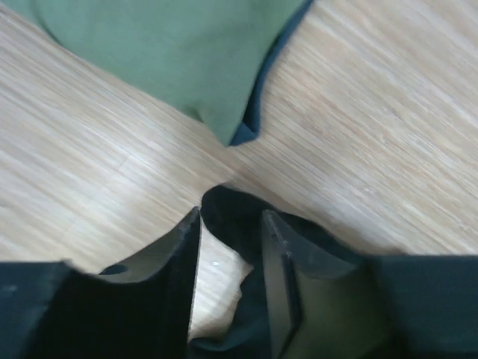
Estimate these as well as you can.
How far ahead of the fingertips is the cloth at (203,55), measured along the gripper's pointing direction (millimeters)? I'd say 82mm.
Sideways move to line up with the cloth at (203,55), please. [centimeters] Something like 1.7cm left.
